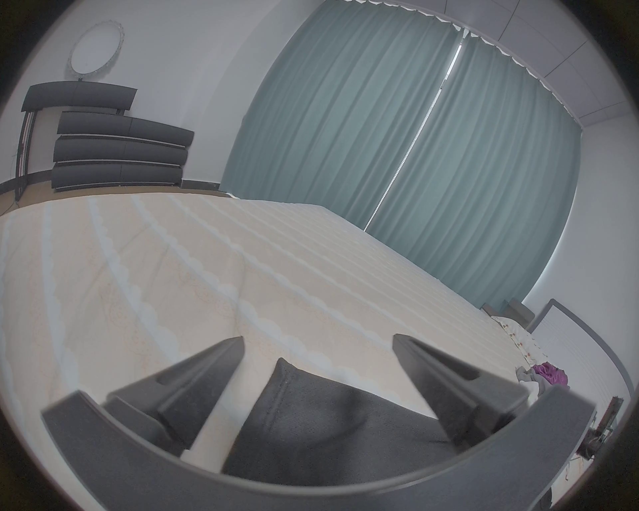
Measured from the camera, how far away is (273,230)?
0.365 m

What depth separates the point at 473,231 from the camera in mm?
1058

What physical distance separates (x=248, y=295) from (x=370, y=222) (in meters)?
1.285

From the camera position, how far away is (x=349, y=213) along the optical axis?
1365 mm

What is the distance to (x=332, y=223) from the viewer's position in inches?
30.54

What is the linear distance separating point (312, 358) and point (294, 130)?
5.663 ft

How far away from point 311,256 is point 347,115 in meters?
1.439

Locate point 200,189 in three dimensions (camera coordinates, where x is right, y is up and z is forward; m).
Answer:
(-1.295, 0.726, 1.580)

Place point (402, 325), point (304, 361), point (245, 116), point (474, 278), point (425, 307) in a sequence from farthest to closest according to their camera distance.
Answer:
point (245, 116), point (474, 278), point (425, 307), point (402, 325), point (304, 361)

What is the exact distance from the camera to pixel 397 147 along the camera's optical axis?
111.0 centimetres

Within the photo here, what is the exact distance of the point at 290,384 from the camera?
10.3 centimetres

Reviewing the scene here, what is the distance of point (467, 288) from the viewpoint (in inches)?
45.78

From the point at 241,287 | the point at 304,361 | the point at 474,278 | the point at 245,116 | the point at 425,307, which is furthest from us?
the point at 245,116

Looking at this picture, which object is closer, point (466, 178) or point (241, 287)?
point (241, 287)

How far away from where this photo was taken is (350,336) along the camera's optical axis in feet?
0.631

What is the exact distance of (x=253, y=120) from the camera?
4.711 feet

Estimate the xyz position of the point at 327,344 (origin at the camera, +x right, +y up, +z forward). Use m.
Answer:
(0.009, -0.092, 0.166)

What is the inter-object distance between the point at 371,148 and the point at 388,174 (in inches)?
9.64

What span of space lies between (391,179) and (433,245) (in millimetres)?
607

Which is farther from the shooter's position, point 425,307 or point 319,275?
point 425,307

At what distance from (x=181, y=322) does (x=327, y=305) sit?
6.64 inches

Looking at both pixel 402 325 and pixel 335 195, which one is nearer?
pixel 402 325

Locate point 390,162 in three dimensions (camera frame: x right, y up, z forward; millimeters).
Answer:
(542, 711, 1161)
